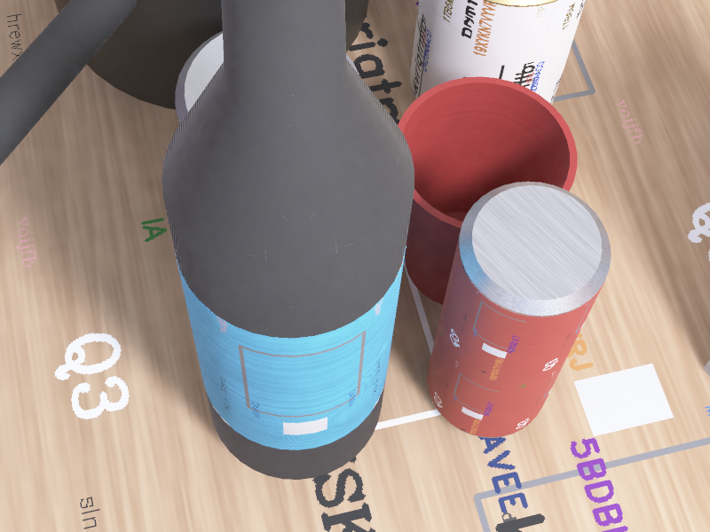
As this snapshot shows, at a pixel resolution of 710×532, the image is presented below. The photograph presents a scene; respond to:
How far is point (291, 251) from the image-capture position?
329mm

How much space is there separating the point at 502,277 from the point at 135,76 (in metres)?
0.251

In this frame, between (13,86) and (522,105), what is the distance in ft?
0.673

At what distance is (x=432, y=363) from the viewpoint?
1.638 ft

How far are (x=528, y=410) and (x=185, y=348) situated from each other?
155mm

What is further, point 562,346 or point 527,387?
point 527,387

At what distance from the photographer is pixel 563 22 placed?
20.14 inches

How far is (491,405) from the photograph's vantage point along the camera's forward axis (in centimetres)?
47.6

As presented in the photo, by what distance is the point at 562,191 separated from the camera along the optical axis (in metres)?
0.418

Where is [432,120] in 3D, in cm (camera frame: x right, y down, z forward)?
(3.3, -6.2, 49.8)

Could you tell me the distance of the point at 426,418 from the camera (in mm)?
518

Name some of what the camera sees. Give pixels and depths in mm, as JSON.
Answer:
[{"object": "cup", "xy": [474, 160], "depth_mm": 529}]

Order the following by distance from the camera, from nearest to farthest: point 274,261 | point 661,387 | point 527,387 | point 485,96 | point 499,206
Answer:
point 274,261
point 499,206
point 527,387
point 485,96
point 661,387

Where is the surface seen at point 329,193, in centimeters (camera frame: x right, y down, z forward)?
(-0.7, -2.0, 32.0)

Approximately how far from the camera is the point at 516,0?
489 mm

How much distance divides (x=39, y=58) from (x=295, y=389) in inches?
6.89

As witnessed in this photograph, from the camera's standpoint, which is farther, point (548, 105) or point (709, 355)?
point (709, 355)

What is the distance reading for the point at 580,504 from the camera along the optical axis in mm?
502
